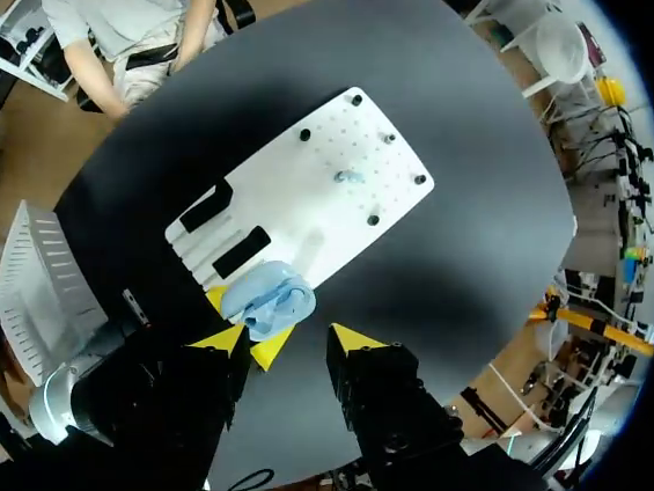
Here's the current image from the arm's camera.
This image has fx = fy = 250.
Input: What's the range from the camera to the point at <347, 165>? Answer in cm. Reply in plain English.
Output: The z-distance from the camera to the point at <347, 165> is 26.4 cm.
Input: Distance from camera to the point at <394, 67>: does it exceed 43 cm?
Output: no
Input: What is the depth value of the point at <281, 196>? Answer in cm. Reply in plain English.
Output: The estimated depth of the point at <281, 196> from the camera is 25.6 cm.
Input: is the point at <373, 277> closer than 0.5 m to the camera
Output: yes
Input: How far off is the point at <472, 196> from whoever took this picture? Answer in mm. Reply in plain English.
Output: From where the picture was taken, the point at <472, 196> is about 300 mm away.
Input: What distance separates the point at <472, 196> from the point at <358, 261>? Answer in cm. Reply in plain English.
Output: The distance separating the point at <472, 196> and the point at <358, 261> is roughly 19.4 cm.
